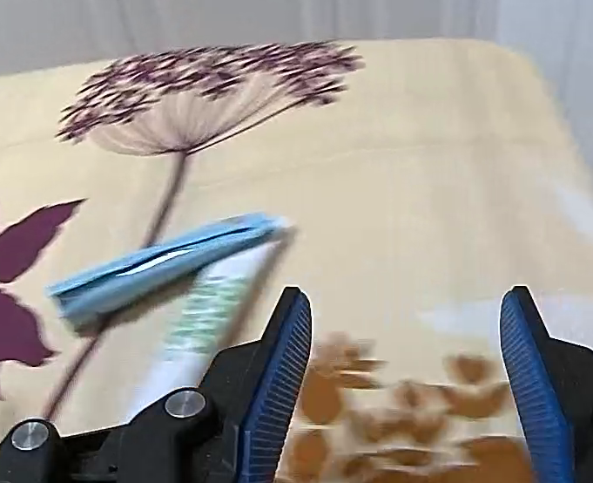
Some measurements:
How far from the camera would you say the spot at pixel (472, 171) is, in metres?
Roughly 0.209 m.

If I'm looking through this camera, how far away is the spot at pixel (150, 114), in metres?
That's 0.272 m.

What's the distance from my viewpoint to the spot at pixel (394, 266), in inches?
It's roughly 7.3 in from the lens.

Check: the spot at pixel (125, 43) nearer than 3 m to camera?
Yes

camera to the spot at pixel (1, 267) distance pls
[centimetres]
Close to 21.6 cm.

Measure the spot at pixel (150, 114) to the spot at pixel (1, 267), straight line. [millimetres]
Somewhere around 112 mm.

